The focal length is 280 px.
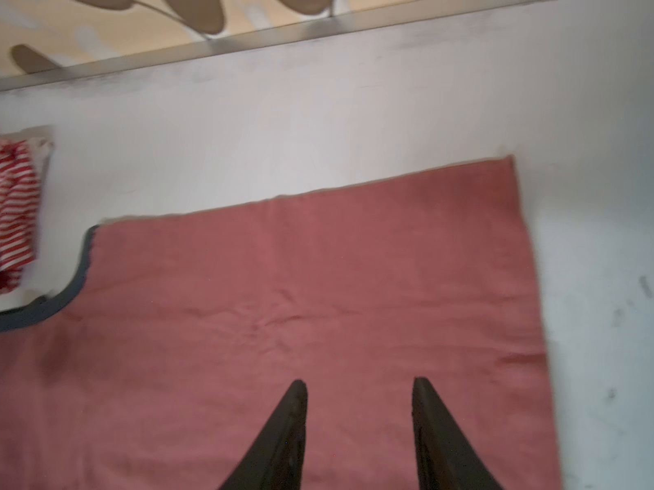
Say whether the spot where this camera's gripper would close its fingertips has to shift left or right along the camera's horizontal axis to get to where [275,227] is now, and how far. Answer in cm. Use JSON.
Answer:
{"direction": "left", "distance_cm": 5.5}

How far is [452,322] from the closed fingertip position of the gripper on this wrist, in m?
0.128

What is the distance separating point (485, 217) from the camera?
19.0cm

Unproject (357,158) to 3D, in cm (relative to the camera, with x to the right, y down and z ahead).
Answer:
(2.8, -7.0, 23.4)

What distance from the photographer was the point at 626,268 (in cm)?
15.6

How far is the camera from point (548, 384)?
0.167m

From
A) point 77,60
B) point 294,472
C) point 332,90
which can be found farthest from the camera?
point 77,60

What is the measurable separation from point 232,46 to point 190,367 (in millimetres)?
313

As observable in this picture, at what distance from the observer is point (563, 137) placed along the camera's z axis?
176mm

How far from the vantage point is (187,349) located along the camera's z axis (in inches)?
10.91

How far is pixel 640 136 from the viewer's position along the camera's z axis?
0.159 m

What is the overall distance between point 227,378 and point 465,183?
0.255 m

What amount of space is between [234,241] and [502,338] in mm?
237

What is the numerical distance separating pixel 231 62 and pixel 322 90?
118 mm

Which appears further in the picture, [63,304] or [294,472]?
[63,304]

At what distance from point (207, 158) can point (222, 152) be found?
19 millimetres

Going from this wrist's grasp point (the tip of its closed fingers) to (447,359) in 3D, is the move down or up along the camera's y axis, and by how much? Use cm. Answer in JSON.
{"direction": "down", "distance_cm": 2.9}

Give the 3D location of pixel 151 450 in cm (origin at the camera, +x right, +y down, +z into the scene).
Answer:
(-16.2, 17.9, 28.0)

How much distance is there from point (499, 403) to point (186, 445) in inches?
10.53

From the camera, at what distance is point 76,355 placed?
0.330 metres

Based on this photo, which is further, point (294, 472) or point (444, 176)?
point (444, 176)

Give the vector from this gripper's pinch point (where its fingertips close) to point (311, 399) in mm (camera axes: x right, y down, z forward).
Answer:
(-21, 68, 132)

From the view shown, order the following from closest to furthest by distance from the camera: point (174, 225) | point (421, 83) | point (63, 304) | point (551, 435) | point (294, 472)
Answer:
point (294, 472)
point (551, 435)
point (421, 83)
point (174, 225)
point (63, 304)

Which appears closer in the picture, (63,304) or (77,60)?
(63,304)

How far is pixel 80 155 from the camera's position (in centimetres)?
36.9

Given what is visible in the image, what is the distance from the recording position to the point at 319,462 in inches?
8.64

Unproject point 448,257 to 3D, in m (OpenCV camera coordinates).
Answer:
(0.092, 0.009, 0.198)
